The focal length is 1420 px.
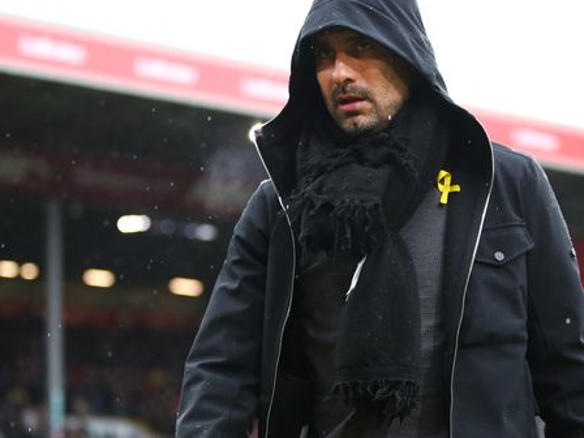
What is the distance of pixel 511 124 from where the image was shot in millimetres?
22266

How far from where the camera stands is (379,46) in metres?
2.88

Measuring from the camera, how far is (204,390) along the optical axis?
9.36 feet

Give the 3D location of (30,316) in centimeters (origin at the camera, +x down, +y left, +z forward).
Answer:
(219, 589, 3218)

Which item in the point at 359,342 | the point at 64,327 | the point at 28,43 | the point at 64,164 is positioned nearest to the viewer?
the point at 359,342

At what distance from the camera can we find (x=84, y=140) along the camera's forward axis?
22.8 m

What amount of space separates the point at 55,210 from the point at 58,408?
3.93 m

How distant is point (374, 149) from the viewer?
2807 millimetres

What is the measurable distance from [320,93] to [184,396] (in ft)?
2.33

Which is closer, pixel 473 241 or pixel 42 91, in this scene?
pixel 473 241

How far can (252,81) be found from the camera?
20252mm

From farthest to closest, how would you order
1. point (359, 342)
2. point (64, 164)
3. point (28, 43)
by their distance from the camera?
point (64, 164), point (28, 43), point (359, 342)

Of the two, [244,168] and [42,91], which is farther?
[244,168]

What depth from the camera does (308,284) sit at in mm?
2869

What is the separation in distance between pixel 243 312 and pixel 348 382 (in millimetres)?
354

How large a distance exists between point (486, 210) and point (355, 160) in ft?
0.94

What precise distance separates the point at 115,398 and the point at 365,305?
2724 cm

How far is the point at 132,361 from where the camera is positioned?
107 feet

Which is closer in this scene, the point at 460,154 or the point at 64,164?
the point at 460,154

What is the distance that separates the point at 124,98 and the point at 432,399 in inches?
691

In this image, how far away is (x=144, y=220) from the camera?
2806 cm

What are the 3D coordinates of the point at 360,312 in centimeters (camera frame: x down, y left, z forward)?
(18, -13, 269)

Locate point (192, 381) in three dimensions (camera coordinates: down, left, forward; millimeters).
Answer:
(328, 201, 2872)
